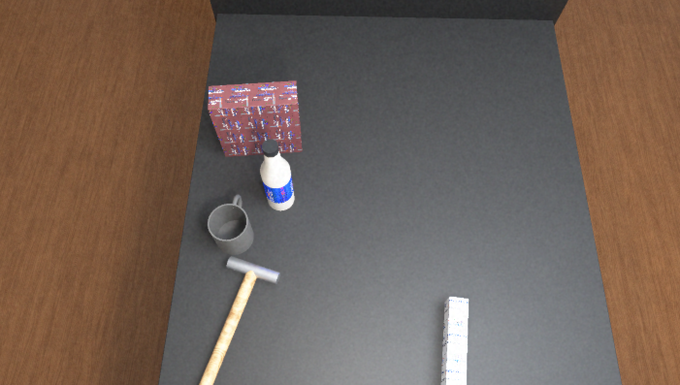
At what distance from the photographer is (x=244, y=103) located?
1.03 meters

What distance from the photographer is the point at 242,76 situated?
4.251ft

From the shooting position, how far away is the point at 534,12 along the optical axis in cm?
136.2

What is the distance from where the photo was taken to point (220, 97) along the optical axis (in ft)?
3.39

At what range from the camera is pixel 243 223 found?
1.12 metres

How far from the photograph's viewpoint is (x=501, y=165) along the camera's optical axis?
1.20m

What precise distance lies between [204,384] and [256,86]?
0.59 m

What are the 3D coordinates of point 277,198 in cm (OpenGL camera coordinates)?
(-13.1, -1.2, -108.1)

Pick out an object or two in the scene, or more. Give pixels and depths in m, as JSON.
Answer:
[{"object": "box", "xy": [255, 116], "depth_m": 1.059}, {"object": "bottle", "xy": [276, 176], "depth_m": 1.005}, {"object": "hammer", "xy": [228, 329], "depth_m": 1.003}]

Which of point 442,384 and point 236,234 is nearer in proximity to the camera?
point 442,384

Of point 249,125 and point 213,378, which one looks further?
point 249,125

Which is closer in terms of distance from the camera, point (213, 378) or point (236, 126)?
point (213, 378)

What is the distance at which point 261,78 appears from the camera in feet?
4.25

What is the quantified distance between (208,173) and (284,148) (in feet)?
0.61

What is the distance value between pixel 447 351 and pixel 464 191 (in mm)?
368

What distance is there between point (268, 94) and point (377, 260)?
413 millimetres

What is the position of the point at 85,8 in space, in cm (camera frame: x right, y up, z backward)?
(-117.1, 84.8, -235.2)

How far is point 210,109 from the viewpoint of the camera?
3.352ft
